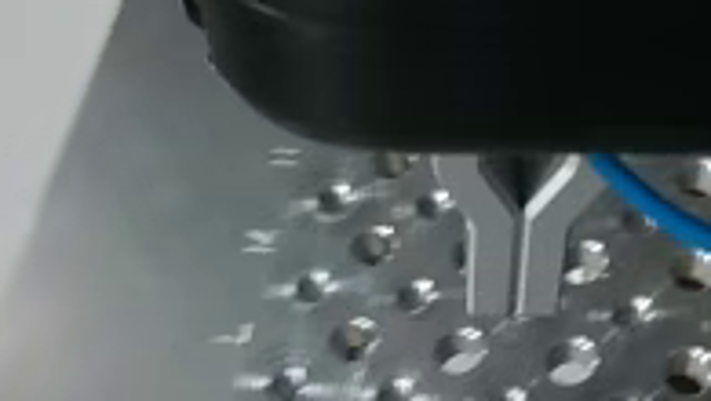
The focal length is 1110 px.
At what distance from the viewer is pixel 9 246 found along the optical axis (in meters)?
0.232

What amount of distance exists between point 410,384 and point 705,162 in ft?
0.234

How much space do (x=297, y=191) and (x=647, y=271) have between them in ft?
0.234

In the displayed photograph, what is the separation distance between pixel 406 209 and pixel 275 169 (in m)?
0.030

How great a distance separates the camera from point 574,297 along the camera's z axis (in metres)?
0.200

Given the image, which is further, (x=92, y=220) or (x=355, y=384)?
(x=92, y=220)

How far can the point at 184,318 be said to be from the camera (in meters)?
0.213

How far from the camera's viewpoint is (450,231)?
0.212 metres

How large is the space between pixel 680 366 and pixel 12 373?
12.4 cm

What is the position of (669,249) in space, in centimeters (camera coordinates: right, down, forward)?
(5.8, 0.9, 20.1)

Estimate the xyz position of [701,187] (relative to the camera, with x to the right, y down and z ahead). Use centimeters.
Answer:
(6.6, -0.2, 20.7)

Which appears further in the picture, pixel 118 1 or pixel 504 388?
pixel 118 1

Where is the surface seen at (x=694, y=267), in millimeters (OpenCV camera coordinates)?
(62, 12, 198)

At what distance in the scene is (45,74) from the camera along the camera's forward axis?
0.845ft

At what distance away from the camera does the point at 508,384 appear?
0.632 ft

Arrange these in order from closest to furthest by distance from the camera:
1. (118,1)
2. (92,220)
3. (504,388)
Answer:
(504,388) < (92,220) < (118,1)

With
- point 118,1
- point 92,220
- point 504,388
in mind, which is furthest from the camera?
point 118,1

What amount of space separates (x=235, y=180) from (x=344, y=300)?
3.8 cm

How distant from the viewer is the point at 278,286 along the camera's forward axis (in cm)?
21.3

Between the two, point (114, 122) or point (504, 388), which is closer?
point (504, 388)

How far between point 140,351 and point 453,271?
0.061 m

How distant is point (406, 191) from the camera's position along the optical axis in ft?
0.720

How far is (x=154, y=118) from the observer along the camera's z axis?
24.2 centimetres
